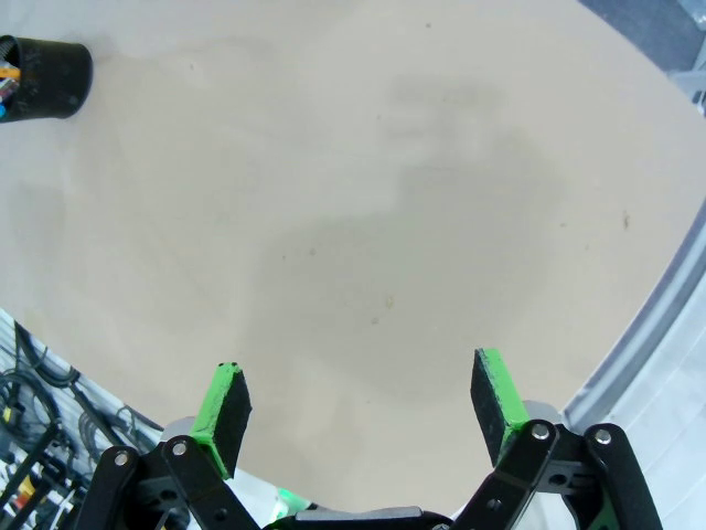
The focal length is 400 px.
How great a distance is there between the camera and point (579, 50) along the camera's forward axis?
25.8cm

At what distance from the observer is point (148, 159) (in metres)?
0.320

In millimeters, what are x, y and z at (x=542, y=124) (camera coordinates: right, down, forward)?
(152, -122, 284)

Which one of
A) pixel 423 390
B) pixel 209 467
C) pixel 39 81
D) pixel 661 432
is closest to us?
pixel 209 467

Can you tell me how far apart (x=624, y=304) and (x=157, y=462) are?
395 millimetres

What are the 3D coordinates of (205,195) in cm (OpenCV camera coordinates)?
(-12.9, -6.9, 32.7)

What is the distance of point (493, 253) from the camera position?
323mm

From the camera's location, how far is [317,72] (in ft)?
0.941

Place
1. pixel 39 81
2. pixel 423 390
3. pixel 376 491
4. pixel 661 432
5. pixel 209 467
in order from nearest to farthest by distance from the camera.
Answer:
pixel 209 467 < pixel 39 81 < pixel 423 390 < pixel 376 491 < pixel 661 432

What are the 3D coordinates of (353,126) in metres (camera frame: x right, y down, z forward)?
(-0.001, -0.116, 0.299)

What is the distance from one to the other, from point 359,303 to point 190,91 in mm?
237

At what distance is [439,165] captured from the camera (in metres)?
0.304

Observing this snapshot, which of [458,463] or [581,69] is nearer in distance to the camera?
[581,69]

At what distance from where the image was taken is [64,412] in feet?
2.086

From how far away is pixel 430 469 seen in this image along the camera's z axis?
0.409m

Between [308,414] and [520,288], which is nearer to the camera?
[520,288]

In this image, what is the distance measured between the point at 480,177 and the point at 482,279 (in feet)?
0.286

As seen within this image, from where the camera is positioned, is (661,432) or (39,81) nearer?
(39,81)

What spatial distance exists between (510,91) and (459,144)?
0.203 ft

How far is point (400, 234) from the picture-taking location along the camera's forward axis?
1.067ft

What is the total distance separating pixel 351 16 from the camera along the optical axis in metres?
0.269

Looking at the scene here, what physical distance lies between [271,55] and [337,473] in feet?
1.405

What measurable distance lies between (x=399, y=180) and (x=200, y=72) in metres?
0.193
